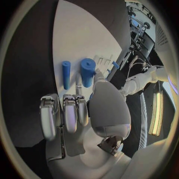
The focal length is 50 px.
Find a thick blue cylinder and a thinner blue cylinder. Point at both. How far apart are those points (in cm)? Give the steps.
Thick blue cylinder: pixel (87, 70), depth ≈ 10.2 cm
Thinner blue cylinder: pixel (66, 74), depth ≈ 8.1 cm
Gap in the image plane ≈ 3.9 cm
Depth gap = 10.2 - 8.1 = 2.1 cm
Total distance = √(gap in the image plane² + depth gap²) = √(3.9² + 2.1²) = 4.4 cm
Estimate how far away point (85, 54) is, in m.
0.104
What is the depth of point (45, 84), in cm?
7.9
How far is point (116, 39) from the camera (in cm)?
13.7
